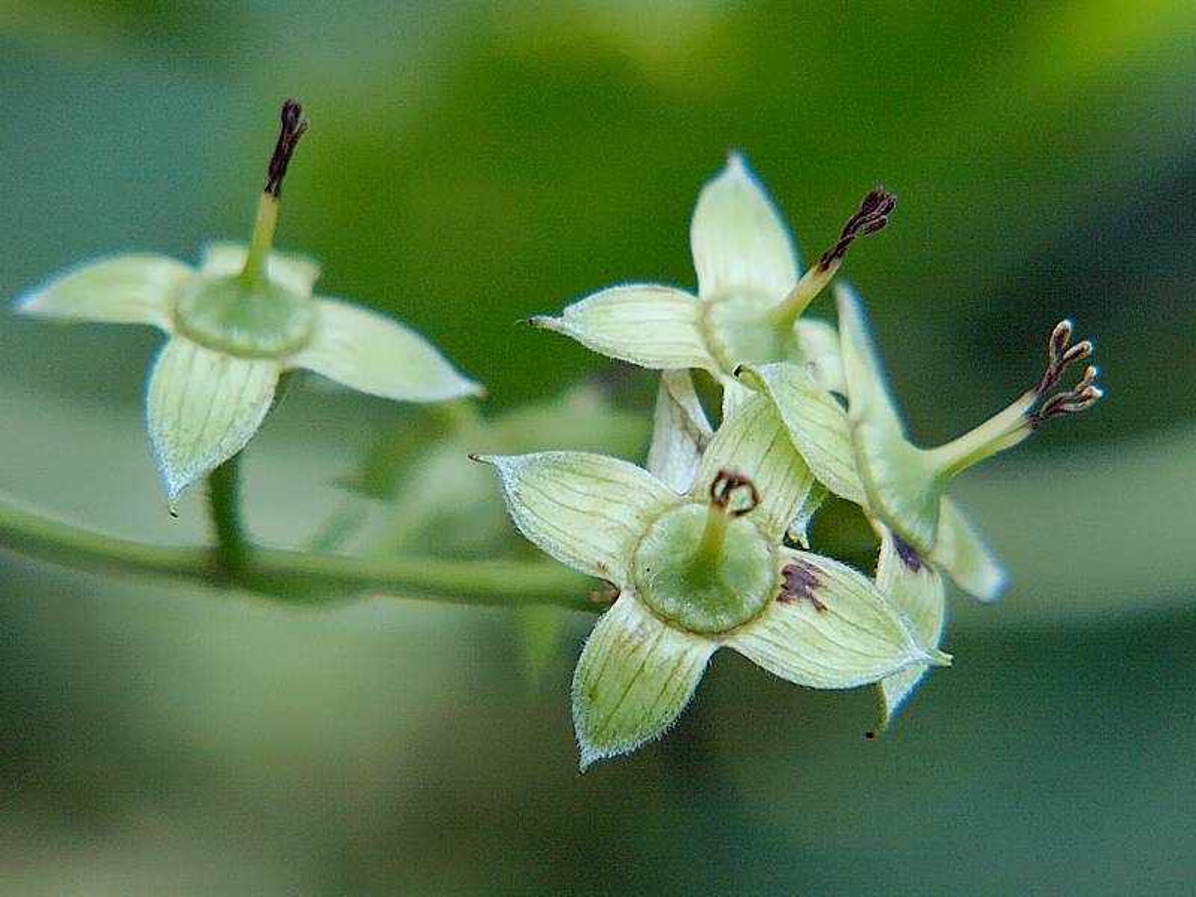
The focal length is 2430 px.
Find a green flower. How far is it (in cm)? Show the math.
Location: (700, 571)
Opposite edges: (480, 459), (947, 661)
Span in pixels = sqrt((947 - 480)^2 + (661 - 459)^2) = 509 px
Actual span ≈ 1.6 cm
Depth = focal length * actual span / span in pixels = 2430 * 1.6 / 509 = 7.6 cm
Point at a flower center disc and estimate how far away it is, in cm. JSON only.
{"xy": [701, 576], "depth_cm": 7.8}
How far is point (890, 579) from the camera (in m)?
0.078
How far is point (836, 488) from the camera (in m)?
0.079
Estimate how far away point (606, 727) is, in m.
0.075
